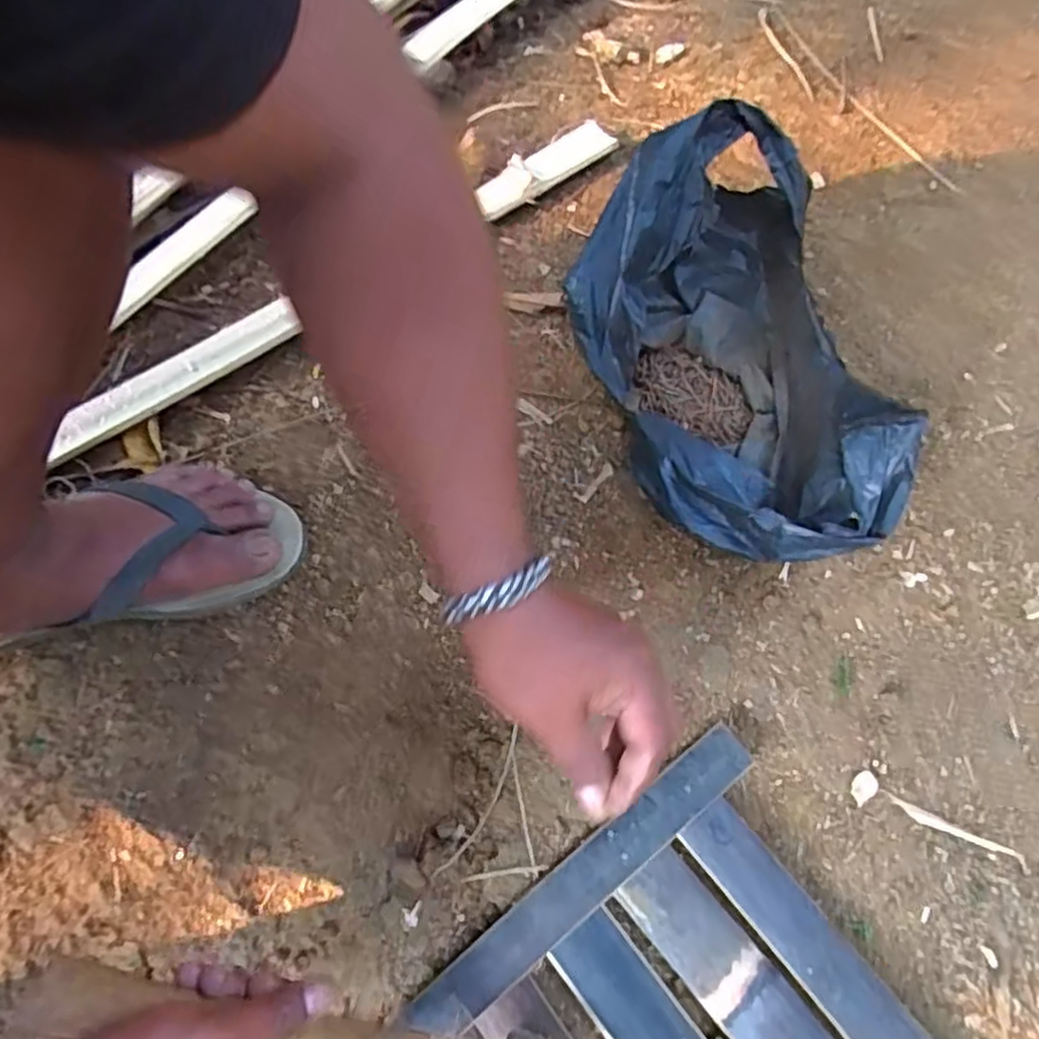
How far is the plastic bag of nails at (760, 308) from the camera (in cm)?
49.9
